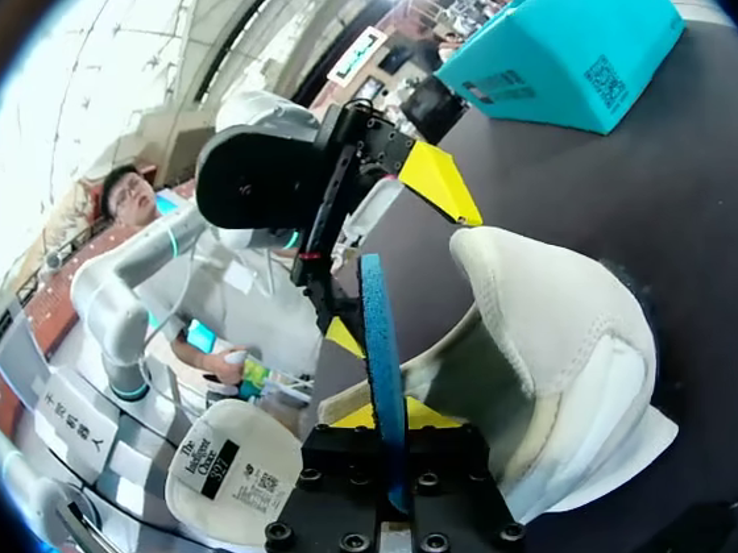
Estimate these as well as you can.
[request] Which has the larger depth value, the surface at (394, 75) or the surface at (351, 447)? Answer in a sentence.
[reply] Of the surface at (394, 75) and the surface at (351, 447), the one farther from the camera is the surface at (394, 75).
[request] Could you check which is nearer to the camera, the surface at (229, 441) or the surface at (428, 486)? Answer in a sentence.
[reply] In the comparison between the surface at (229, 441) and the surface at (428, 486), the closer to the camera is the surface at (428, 486).
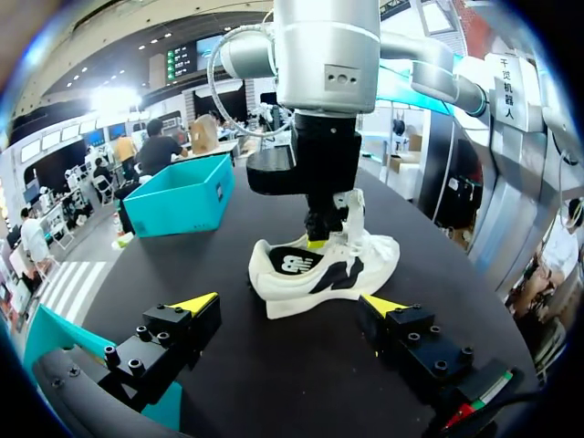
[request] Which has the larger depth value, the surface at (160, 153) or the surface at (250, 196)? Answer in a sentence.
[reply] Of the surface at (160, 153) and the surface at (250, 196), the one farther from the camera is the surface at (160, 153).
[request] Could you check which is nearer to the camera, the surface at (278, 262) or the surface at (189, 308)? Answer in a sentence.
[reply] In the comparison between the surface at (278, 262) and the surface at (189, 308), the closer to the camera is the surface at (189, 308).
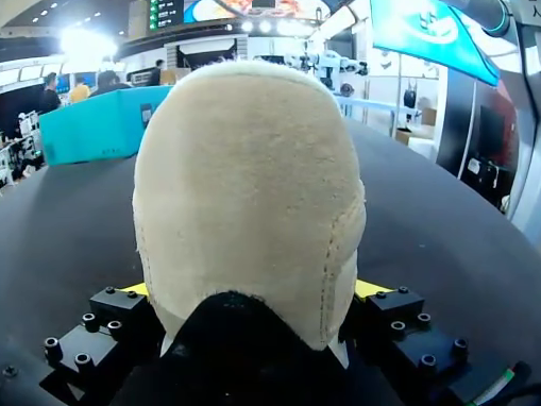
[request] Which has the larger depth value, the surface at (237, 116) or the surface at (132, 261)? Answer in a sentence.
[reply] Of the surface at (237, 116) and the surface at (132, 261), the one farther from the camera is the surface at (132, 261).
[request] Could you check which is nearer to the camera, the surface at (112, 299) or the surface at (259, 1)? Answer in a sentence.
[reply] In the comparison between the surface at (112, 299) and the surface at (259, 1), the closer to the camera is the surface at (112, 299).
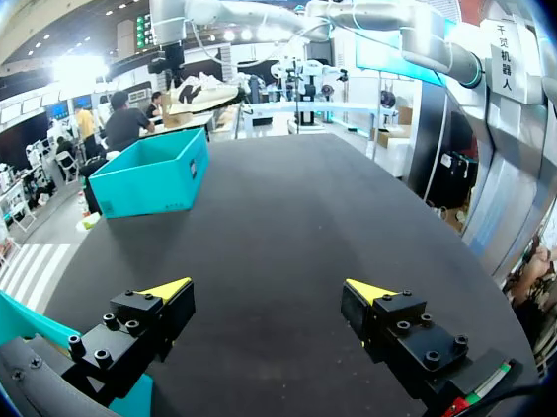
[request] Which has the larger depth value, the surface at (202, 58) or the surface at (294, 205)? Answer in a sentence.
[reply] Of the surface at (202, 58) and the surface at (294, 205), the one farther from the camera is the surface at (202, 58).
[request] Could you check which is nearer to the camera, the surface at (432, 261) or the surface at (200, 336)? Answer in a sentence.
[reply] In the comparison between the surface at (432, 261) and the surface at (200, 336), the closer to the camera is the surface at (200, 336).
